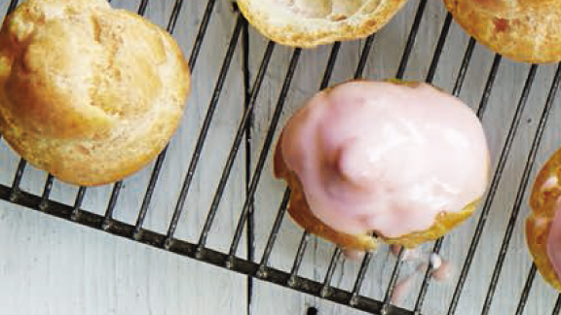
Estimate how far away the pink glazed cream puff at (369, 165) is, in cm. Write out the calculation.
Opposite edges: (274, 165), (491, 165)
True span ≈ 5.9 cm
Apparent span = 491 - 274 = 217 px
Focal length ≈ 3120 px
Distance = focal length · true span / apparent span = 3120 · 5.9 / 217 = 84.8 cm
